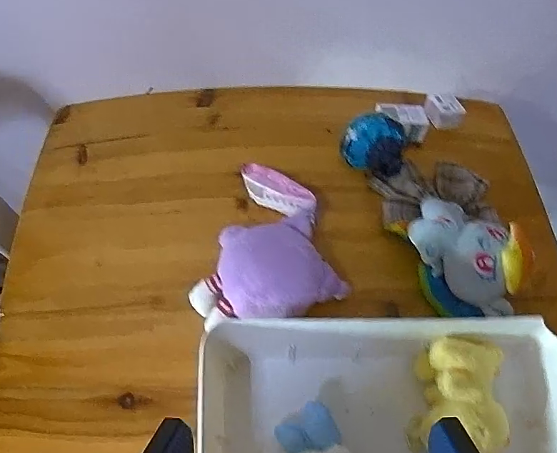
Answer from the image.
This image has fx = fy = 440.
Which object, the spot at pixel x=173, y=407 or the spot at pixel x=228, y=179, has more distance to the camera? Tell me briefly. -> Probably the spot at pixel x=228, y=179.
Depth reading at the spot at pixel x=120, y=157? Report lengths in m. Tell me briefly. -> Approximately 0.449m.
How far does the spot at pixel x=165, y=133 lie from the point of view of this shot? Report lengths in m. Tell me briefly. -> Close to 0.477m.
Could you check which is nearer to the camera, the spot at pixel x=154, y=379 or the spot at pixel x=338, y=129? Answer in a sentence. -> The closer one is the spot at pixel x=154, y=379.
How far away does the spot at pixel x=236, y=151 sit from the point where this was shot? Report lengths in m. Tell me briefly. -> Roughly 0.483m.
